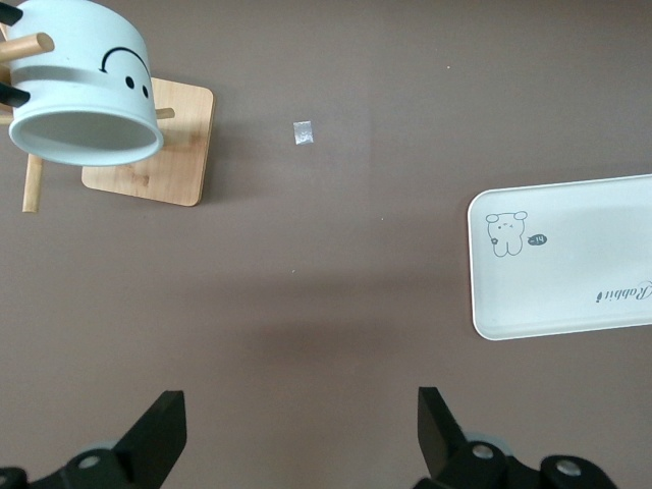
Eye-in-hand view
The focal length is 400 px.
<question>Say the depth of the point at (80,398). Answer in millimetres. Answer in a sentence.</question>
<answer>The range from the camera to the point at (80,398) is 574 millimetres.</answer>
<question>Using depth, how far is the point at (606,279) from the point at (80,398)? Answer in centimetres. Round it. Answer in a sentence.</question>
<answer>The actual distance between the point at (606,279) and the point at (80,398) is close to 79 centimetres.</answer>
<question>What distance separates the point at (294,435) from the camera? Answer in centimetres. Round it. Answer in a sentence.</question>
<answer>The range from the camera to the point at (294,435) is 59 centimetres.</answer>
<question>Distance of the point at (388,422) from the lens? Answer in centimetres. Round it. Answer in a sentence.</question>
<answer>The distance between the lens and the point at (388,422) is 59 centimetres.</answer>
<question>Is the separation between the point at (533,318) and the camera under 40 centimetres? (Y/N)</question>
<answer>N</answer>
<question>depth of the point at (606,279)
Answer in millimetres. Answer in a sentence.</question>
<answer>From the lens, the point at (606,279) is about 569 millimetres away.</answer>
